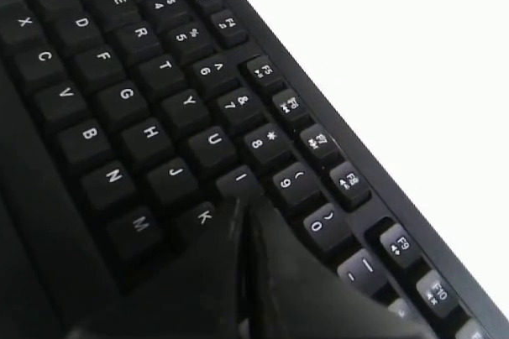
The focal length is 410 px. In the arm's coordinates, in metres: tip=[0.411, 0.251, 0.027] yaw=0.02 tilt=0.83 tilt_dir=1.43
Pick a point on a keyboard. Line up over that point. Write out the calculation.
Keyboard: pixel (151, 103)
Going straight down, the gripper lands at: (231, 260)
Error right in the picture ≈ -0.033 m
Error up in the picture ≈ 0.059 m
Picture right, in the arm's axes = (cos(yaw), sin(yaw)) = (cos(0.02), sin(0.02)) = (1.000, 0.020)
Picture up, in the arm's axes = (-sin(yaw), cos(yaw)) = (-0.020, 1.000)
Move = error right × picture right + error up × picture up = -0.033 × (1.000, 0.020) + 0.059 × (-0.020, 1.000) = (-0.034, 0.058) m
Goal = tip + move = (0.411, 0.251) + (-0.034, 0.058) = (0.377, 0.309) m
Distance to move = √((-0.034)² + 0.058²) = 0.067 m
Lined up to begin with (within 0.02 m)? 0.067 ≥ 0.02, so no
